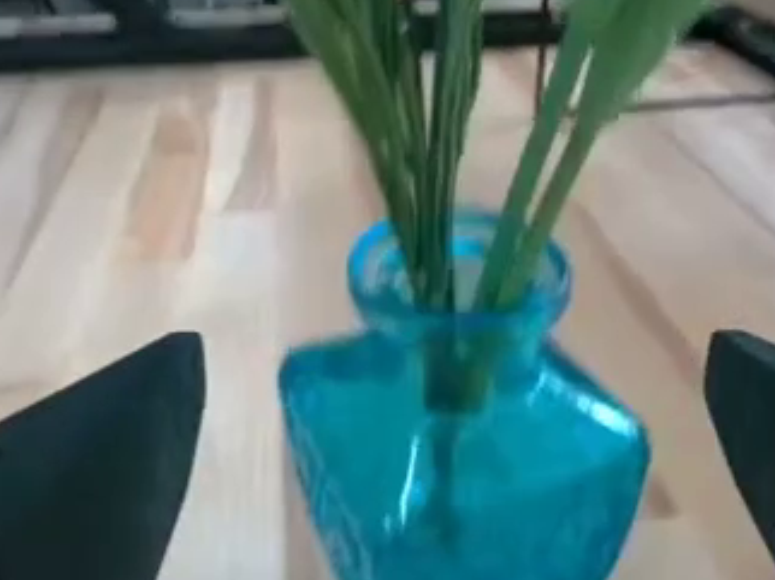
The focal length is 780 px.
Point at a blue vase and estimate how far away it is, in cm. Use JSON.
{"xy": [468, 448], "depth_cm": 16.1}
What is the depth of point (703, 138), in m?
0.535
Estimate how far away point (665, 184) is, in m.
0.477
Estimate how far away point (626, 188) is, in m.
0.471
